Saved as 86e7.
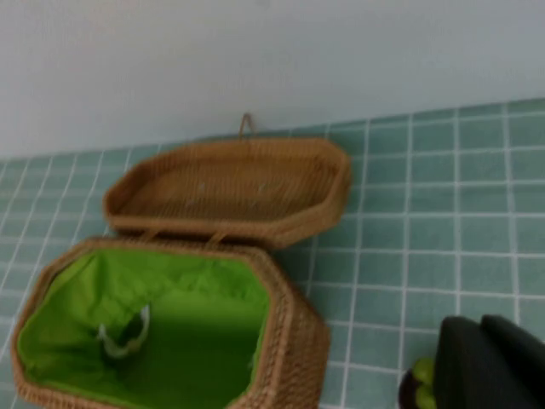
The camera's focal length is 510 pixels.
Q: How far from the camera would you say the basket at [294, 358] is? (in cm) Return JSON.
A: {"answer_cm": 44.9}
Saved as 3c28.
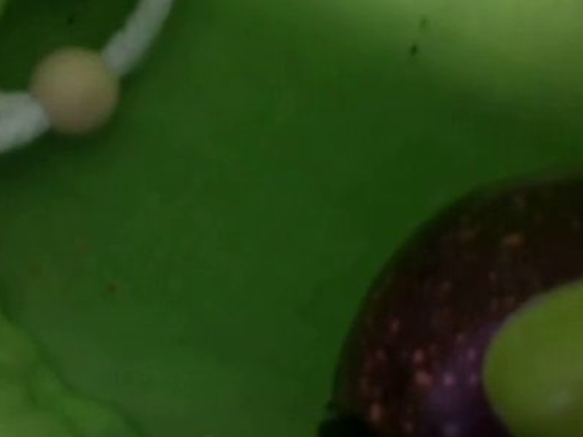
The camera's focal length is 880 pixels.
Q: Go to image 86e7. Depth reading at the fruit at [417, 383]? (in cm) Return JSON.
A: {"answer_cm": 46.6}
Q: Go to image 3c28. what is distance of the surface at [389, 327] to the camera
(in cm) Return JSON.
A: {"answer_cm": 10.8}
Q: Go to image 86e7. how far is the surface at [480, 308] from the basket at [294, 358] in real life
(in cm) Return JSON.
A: {"answer_cm": 19.6}
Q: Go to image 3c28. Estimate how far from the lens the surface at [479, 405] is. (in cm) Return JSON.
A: {"answer_cm": 9.7}
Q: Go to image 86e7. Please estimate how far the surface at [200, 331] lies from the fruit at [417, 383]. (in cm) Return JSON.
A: {"answer_cm": 25.1}
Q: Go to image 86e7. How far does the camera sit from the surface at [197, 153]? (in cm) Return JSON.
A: {"answer_cm": 69.4}
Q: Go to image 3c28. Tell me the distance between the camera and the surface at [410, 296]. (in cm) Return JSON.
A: {"answer_cm": 10.7}
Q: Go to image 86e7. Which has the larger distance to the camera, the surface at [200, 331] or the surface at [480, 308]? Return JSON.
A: {"answer": "surface at [200, 331]"}
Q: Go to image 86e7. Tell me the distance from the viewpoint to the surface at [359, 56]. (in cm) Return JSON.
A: {"answer_cm": 58.5}
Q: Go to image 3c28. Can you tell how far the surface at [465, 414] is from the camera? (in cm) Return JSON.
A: {"answer_cm": 9.7}
